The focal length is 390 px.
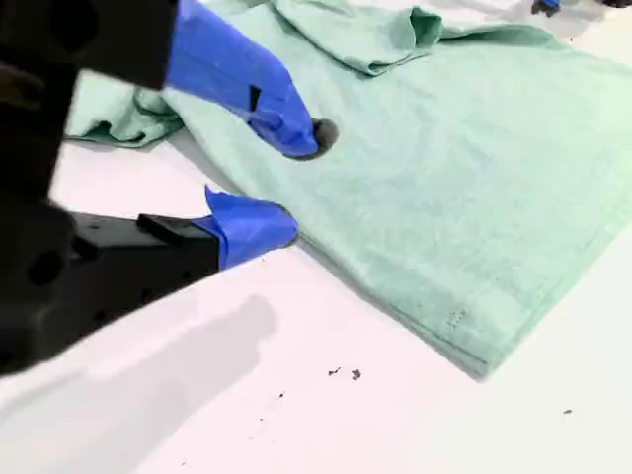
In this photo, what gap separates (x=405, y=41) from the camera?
0.222m
